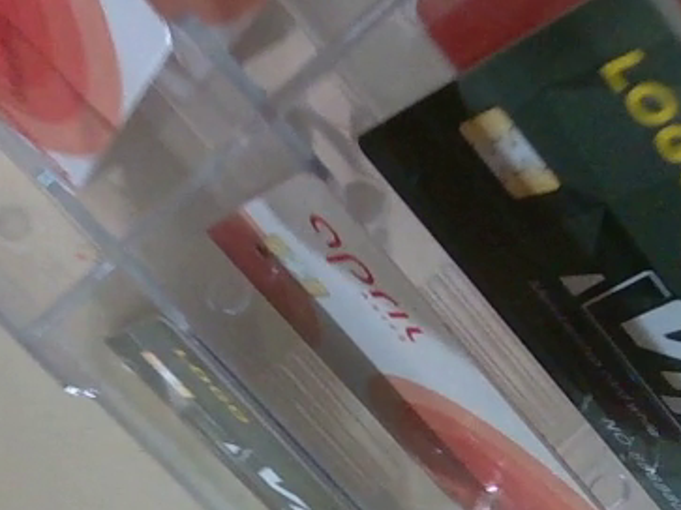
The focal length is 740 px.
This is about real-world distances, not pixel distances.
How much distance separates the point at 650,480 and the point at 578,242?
0.05 m

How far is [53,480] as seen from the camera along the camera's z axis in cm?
14.8

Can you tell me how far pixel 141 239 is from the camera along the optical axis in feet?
0.48

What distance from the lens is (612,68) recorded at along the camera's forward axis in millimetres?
65

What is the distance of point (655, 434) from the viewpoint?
0.11m

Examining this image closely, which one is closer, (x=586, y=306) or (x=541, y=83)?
(x=541, y=83)

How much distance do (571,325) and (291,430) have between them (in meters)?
0.07

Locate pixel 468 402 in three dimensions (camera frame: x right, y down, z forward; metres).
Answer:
(0.016, 0.019, 0.097)

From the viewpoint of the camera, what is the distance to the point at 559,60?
2.69 inches

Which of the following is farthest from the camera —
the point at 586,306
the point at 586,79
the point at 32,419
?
the point at 32,419

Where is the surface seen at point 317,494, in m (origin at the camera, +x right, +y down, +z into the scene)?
(-0.005, 0.052, 0.157)

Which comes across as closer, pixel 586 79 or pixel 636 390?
pixel 586 79

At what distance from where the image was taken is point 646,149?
0.07 metres

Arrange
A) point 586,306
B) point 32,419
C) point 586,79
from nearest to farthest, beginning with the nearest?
point 586,79 < point 586,306 < point 32,419

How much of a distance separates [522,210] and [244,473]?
93 mm

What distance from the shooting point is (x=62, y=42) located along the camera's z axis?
0.09m

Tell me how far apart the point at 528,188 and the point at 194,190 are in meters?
0.08

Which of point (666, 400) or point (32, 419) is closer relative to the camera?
point (666, 400)

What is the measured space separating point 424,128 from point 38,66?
0.168 ft

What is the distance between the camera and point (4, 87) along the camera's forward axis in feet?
0.34

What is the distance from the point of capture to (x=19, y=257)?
0.467 feet

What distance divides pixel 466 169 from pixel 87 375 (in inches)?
3.70

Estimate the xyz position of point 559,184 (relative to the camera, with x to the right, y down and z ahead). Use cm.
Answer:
(2.3, -0.7, 8.0)
